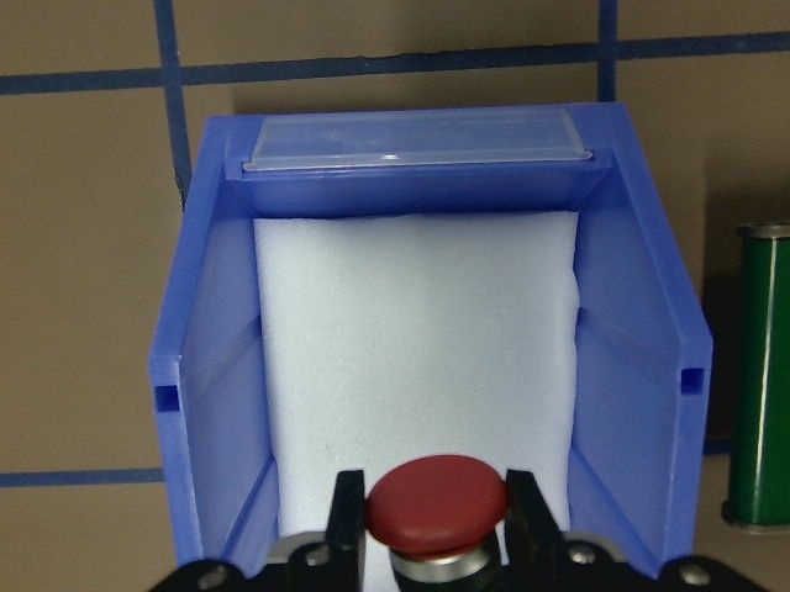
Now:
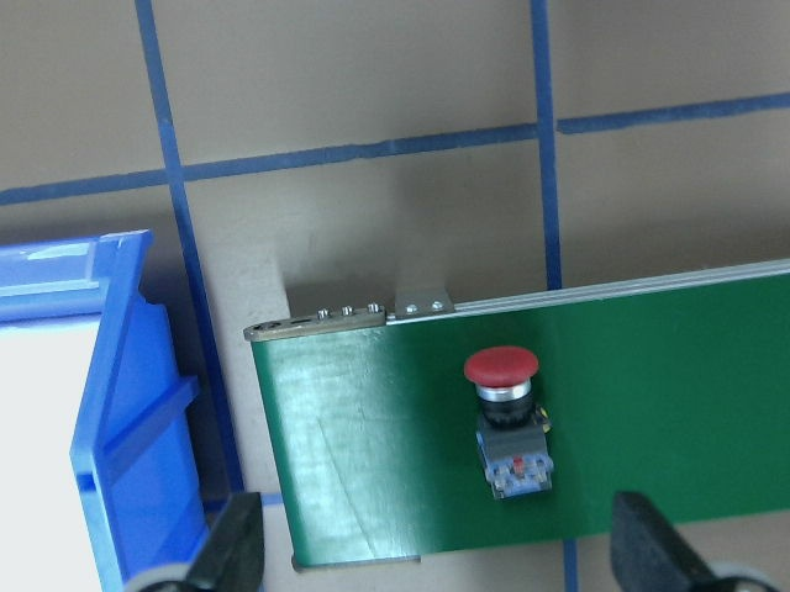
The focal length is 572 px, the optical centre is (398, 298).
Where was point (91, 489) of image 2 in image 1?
[692, 390]
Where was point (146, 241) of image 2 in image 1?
[621, 114]
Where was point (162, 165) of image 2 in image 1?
[596, 39]
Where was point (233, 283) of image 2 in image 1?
hidden
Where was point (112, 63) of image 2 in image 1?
out of view
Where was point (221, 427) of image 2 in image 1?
hidden
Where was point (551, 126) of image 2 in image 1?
out of view
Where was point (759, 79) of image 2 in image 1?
out of view
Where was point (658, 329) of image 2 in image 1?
out of view
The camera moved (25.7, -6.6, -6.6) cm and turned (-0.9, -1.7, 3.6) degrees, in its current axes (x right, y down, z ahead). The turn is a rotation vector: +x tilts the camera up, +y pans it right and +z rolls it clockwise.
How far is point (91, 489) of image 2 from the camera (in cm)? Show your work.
In image 1: (692, 390)
Lens distortion: small
Without the rotation = (692, 390) rotated by (0.9, 1.7, -3.6) degrees = (718, 363)
Disparity in x = 718 - 91 = 627 px
Pixels from centre = 718 - 398 = 320 px
Depth = (focal length * move right - pixels from centre * move ahead) / disparity = (572 * 25.7 - 320 * (-6.6)) / 627 = (14700.4 - (-2112)) / 627 = 16812.4 / 627 = 26.8 cm
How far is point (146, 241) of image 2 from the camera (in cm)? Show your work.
In image 1: (621, 114)
Lens distortion: small
Without the rotation = (621, 114) rotated by (0.9, 1.7, -3.6) degrees = (629, 87)
Disparity in x = 629 - 146 = 483 px
Pixels from centre = 629 - 398 = 231 px
Depth = (focal length * move right - pixels from centre * move ahead) / disparity = (572 * 25.7 - 231 * (-6.6)) / 483 = (14700.4 - (-1524.6)) / 483 = 16225 / 483 = 33.6 cm
